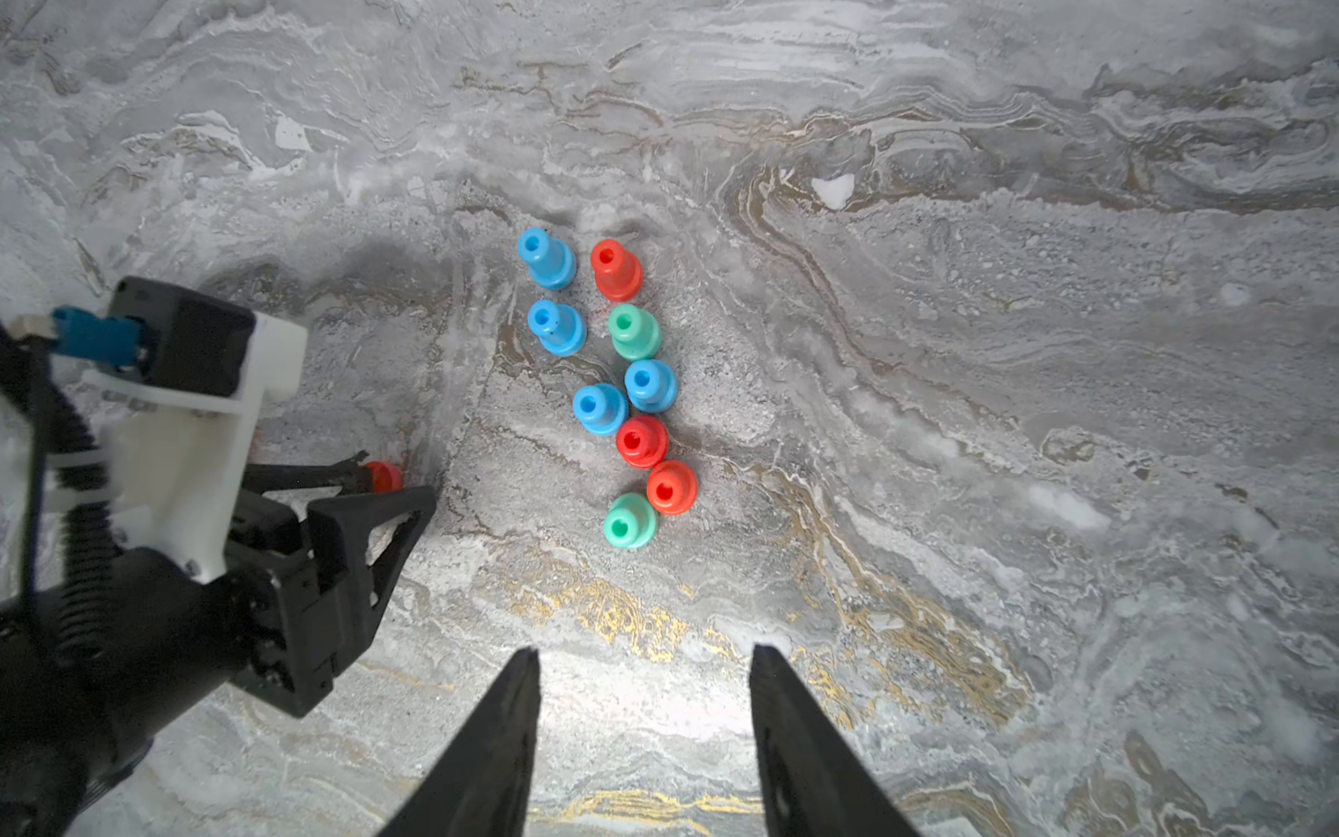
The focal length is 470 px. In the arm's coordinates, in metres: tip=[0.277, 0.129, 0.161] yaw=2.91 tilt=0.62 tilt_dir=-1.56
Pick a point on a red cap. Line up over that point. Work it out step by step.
Red cap: pixel (616, 266)
Spot straight below the gripper: (703, 557)
Error right in the image ≈ -0.039 m
Error up in the image ≈ 0.135 m
Image right, in the arm's axes = (cos(yaw), sin(yaw)) = (cos(2.91), sin(2.91)) = (-0.973, 0.230)
Image up, in the arm's axes = (-sin(yaw), cos(yaw)) = (-0.230, -0.973)
Move = error right × image right + error up × image up = -0.039 × (-0.973, 0.230) + 0.135 × (-0.230, -0.973) = (0.007, -0.140) m
New position = tip + move = (0.277, 0.129) + (0.007, -0.140) = (0.284, -0.011) m
Distance to move = √(0.007² + (-0.140)²) = 0.140 m
Lined up to begin with (within 0.02 m)? 0.140 ≥ 0.02, so no
